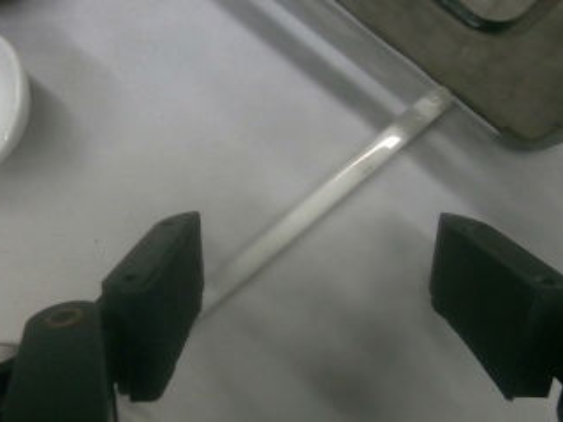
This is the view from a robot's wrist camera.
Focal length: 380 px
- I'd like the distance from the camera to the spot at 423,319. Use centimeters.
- 11.4 centimeters
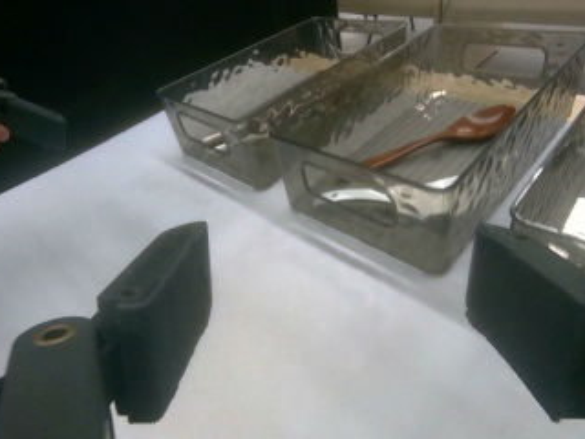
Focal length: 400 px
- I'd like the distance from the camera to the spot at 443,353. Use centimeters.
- 22.9 centimeters
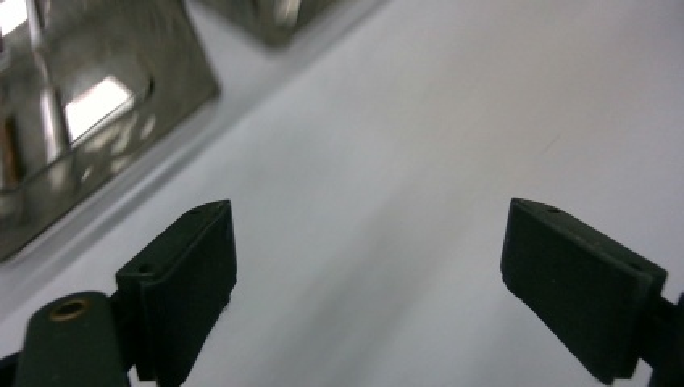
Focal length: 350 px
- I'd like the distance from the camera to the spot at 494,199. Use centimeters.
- 17.7 centimeters
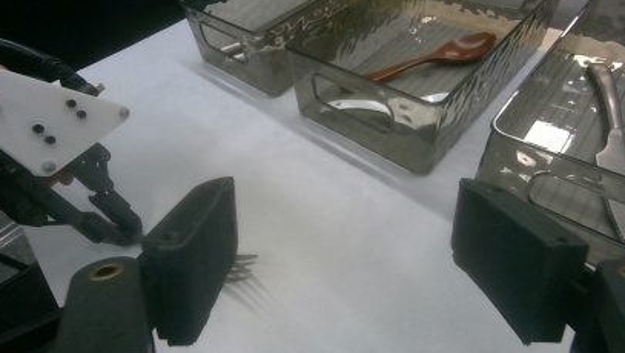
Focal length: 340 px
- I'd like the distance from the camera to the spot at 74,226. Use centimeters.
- 23.4 centimeters
